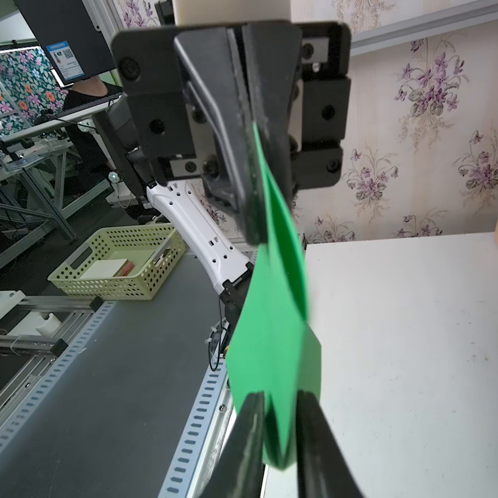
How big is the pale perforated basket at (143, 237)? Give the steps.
Actual size ≈ 31.4 cm
Opposite edges: (64, 261), (177, 261)
Size in the image = 177 - 64 = 113 px
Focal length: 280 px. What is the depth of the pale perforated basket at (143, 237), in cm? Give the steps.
Distance = focal length · actual size / size in the image = 280 · 31.4 / 113 = 77.8 cm
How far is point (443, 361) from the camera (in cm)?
42.8
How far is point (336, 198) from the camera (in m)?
0.70
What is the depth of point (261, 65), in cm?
9.0
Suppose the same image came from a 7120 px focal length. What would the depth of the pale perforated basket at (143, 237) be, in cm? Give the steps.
Distance = focal length · actual size / size in the image = 7120 · 31.4 / 113 = 1978.5 cm
